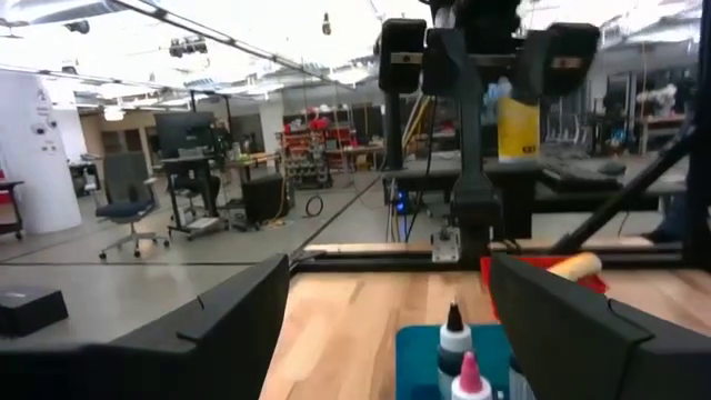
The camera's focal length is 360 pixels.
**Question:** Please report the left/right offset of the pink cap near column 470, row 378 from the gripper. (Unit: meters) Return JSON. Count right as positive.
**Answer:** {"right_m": 0.065}

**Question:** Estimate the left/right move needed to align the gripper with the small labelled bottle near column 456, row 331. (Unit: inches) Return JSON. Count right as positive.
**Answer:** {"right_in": 3.0}

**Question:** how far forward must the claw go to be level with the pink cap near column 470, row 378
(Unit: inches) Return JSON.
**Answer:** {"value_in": 3.6}

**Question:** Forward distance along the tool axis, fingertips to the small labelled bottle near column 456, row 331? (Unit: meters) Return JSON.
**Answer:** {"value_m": 0.163}

